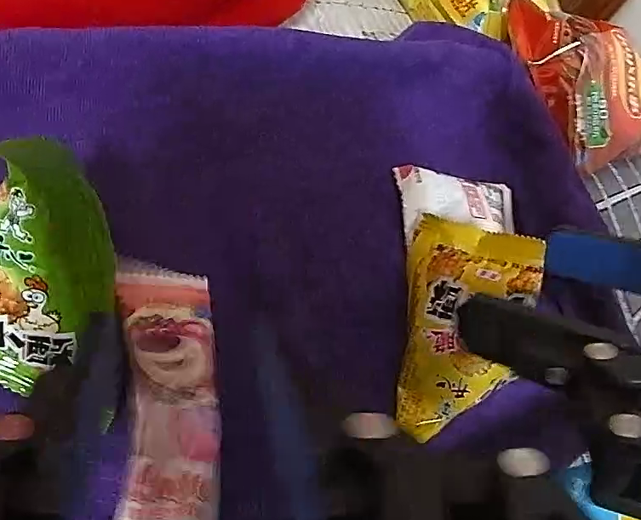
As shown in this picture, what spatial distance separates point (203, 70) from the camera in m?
0.193

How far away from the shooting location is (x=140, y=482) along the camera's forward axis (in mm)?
123

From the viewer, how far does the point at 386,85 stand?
242 millimetres

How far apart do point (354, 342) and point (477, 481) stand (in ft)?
0.406

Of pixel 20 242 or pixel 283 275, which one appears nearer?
pixel 20 242

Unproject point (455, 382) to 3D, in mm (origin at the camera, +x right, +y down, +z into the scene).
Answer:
(51, 45, 185)

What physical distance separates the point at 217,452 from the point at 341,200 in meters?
0.122

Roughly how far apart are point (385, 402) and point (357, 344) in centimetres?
2.6

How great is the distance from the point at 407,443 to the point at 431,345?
10.9cm

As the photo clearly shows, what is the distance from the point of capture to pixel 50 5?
0.164 m

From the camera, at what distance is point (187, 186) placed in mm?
192

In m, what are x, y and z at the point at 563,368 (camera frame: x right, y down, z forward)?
(0.061, 0.027, 0.118)

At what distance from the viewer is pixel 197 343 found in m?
0.153

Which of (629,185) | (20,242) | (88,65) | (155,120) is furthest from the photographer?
(629,185)

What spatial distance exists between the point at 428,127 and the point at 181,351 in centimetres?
17.3

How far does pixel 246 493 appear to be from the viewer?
16.1 centimetres

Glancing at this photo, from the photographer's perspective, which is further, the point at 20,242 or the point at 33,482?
the point at 20,242

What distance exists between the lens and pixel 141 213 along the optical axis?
7.12 inches

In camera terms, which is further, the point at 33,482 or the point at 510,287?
the point at 510,287

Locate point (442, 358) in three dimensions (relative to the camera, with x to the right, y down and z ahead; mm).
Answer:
(45, 36, 186)

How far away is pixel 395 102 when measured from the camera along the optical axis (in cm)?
24.8

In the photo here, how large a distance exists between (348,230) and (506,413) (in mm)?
113

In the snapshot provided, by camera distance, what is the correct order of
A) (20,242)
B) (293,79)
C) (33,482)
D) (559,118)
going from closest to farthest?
1. (33,482)
2. (20,242)
3. (293,79)
4. (559,118)
